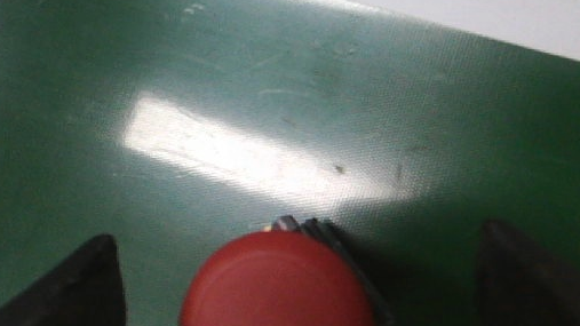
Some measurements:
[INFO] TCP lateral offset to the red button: left 0.6cm
